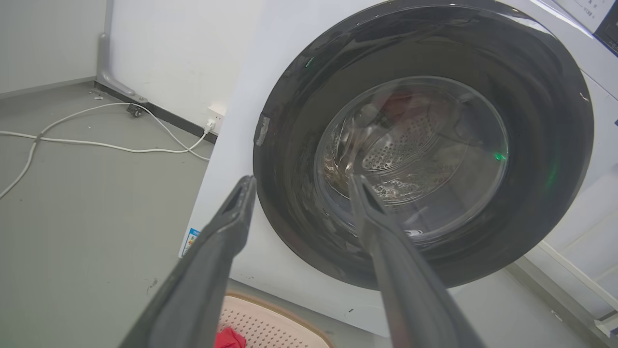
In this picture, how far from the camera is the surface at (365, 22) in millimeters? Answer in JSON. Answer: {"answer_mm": 284}
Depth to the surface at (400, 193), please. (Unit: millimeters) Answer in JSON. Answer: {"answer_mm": 484}
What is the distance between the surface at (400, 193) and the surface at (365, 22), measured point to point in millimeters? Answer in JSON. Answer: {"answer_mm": 328}
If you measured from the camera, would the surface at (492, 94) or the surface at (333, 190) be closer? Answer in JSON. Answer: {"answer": "surface at (492, 94)"}
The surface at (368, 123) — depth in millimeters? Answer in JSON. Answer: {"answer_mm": 409}
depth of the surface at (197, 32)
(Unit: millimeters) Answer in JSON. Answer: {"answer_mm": 869}
